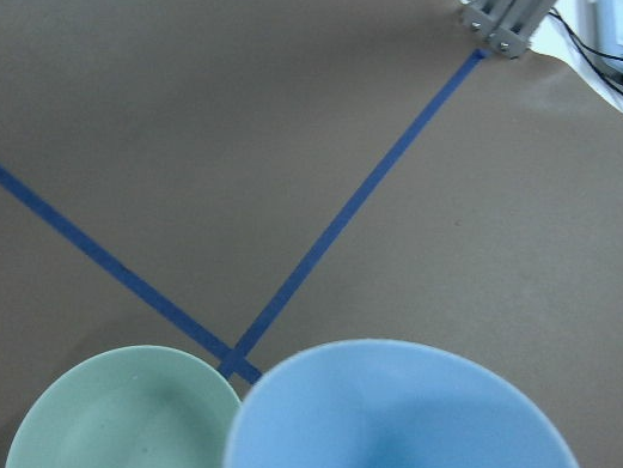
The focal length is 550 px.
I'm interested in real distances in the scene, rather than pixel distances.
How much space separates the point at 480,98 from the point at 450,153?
71 millimetres

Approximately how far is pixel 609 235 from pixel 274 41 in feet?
1.073

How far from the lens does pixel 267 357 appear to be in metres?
0.364

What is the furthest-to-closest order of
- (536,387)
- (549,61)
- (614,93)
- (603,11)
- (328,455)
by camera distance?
(603,11)
(614,93)
(549,61)
(536,387)
(328,455)

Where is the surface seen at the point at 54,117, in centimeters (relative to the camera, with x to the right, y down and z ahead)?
(-19.0, -8.6, 41.3)

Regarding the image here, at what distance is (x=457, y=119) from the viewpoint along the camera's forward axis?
0.475 meters

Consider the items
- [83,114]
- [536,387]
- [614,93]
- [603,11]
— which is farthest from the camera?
[603,11]

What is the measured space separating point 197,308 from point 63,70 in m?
0.220

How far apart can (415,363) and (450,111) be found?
1.188 feet

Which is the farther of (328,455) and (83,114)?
(83,114)

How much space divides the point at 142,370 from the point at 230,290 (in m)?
0.081

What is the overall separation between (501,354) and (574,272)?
99mm

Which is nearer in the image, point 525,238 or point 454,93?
point 525,238

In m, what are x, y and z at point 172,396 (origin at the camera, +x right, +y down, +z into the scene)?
(-0.082, 0.097, 0.332)

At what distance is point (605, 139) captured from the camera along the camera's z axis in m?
0.493

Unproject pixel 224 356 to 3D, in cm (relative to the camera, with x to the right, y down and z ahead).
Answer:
(-5.6, 7.9, 36.0)

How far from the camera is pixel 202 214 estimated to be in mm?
399

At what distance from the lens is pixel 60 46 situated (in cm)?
44.0

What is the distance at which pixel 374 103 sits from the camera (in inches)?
18.42

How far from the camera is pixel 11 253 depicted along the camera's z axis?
0.366 metres

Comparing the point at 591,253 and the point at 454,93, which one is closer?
the point at 591,253

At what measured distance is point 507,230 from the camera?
436 mm

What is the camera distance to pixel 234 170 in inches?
16.48
